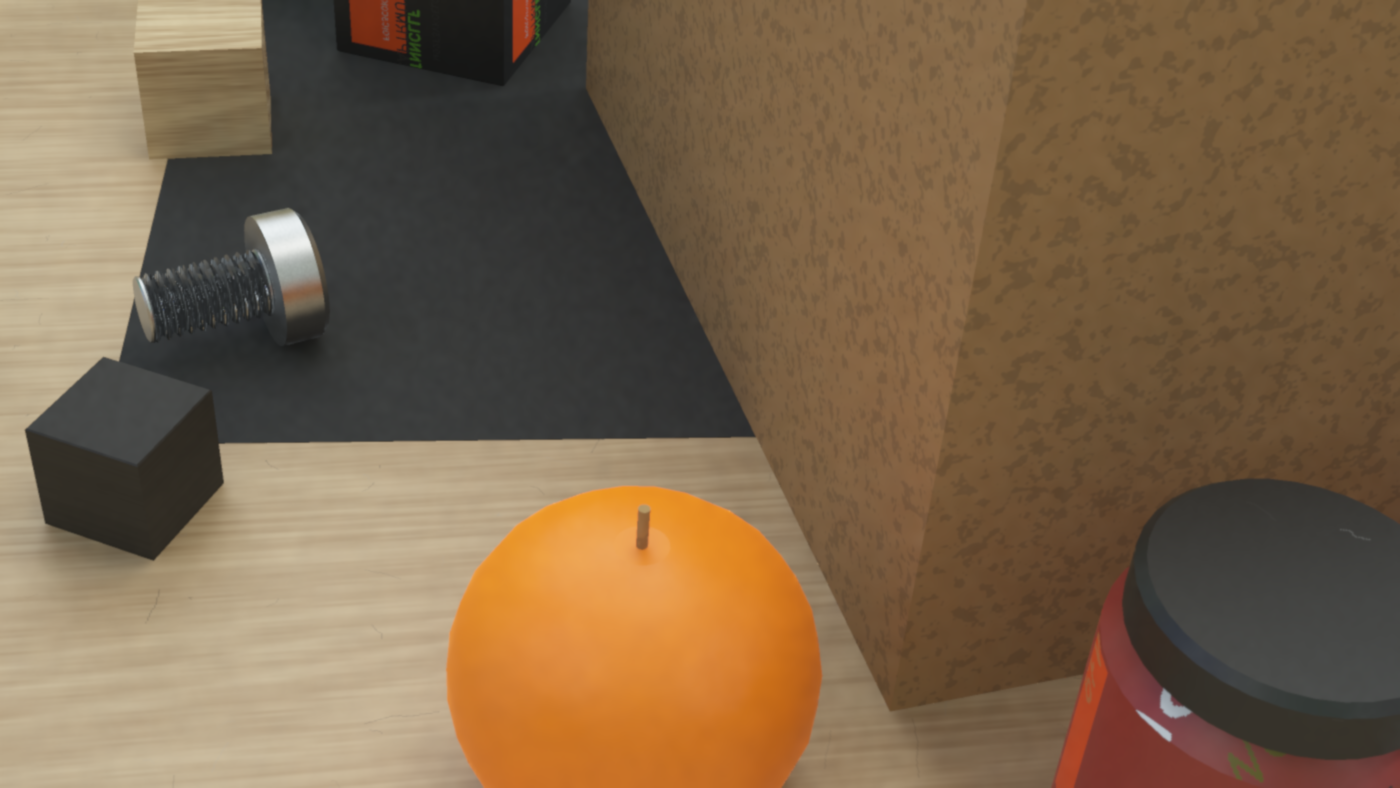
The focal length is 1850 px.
The bolt at pixel <244, 286> — depth, in centimeters? No need to be exact. Just the number.
52
Guess how far the cube at pixel <203, 78> is from the lens. In centimeters, please. No need to be exact. Just the number.
59
How far away does the block at pixel <126, 457> sit from the point where this was shot, in centimeters? No need to be exact. Just the number.
45
Range to pixel <513, 553>, in centimeters? No need to be exact. Just the number.
38
How much distance lies between the bolt at pixel <244, 286> and pixel <190, 131>, point to point, in centimeters? No need to be exact. Just the number.
11
How far does pixel <681, 274> lie from the point of view of this shot, in centimeters? No need to be exact. Just the number.
57
